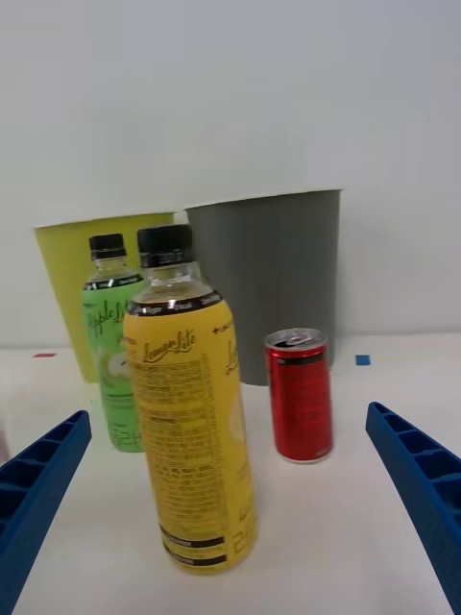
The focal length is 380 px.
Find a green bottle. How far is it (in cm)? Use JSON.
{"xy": [113, 340], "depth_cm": 33.5}
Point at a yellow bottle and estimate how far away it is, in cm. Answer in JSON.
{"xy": [190, 404], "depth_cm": 19.8}
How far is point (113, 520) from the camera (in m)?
0.280
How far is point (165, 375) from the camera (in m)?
0.194
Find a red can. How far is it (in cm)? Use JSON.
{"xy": [300, 393], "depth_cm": 30.2}
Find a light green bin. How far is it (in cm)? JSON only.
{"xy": [71, 278], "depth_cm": 49.3}
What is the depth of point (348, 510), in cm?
26.4
